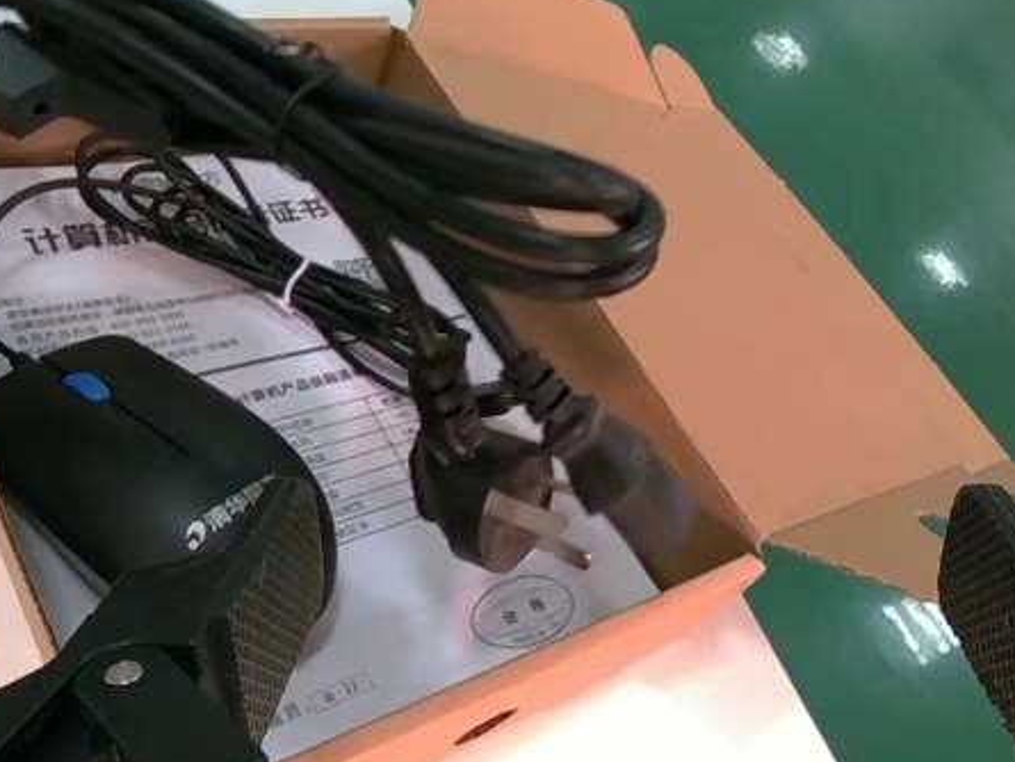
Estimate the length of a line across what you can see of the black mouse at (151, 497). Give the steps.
Physical size ≈ 5.9 cm
Opposite edges: (83, 568), (240, 406)
Apparent size = √((240 − 83)² + (568 − 406)²) = 226 px
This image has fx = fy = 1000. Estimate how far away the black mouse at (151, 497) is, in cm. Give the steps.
Distance = focal length × physical size / apparent size = 1000 × 5.9 / 226 = 26.1 cm
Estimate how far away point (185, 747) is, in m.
0.09
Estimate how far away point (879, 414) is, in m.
0.40
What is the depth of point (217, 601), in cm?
11.1
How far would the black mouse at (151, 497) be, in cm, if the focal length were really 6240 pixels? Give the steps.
Distance = focal length × physical size / apparent size = 6240 × 5.9 / 226 = 162.9 cm
